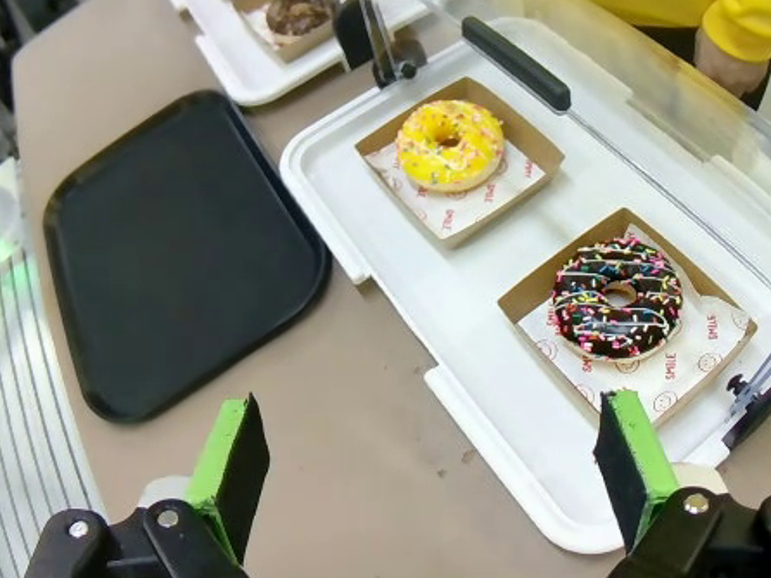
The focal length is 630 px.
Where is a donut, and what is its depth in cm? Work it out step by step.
Pixel: (630, 270)
Opposite edges: (552, 298), (681, 298)
Size in pixels = 681 - 552 = 129 px
Actual size ≈ 9.2 cm
Depth = focal length · actual size / size in pixels = 630 · 9.2 / 129 = 44.9 cm
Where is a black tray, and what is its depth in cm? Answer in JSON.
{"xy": [184, 253], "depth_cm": 55.3}
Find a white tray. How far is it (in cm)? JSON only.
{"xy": [533, 431], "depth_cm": 41.4}
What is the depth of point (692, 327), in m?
0.43
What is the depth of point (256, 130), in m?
0.63
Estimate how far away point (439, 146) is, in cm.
53.7
